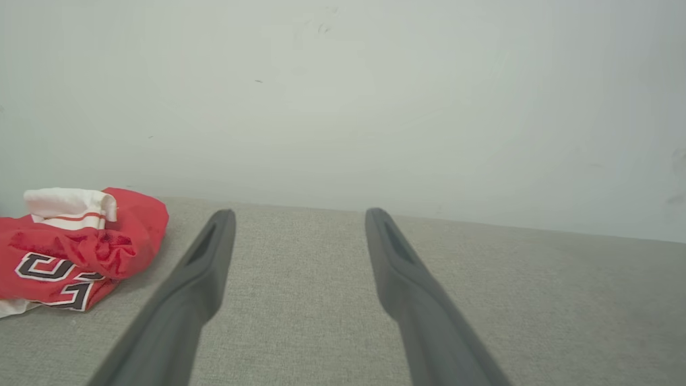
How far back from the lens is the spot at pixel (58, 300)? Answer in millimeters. roughly 248 mm
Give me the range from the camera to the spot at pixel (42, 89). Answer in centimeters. roughly 56.2 cm
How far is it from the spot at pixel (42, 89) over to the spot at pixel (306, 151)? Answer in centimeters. roughly 51.9 cm
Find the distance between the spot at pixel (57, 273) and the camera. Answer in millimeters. roughly 252 mm
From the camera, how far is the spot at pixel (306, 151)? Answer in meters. roughly 0.633 m
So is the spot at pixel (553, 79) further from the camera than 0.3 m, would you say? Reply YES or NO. YES
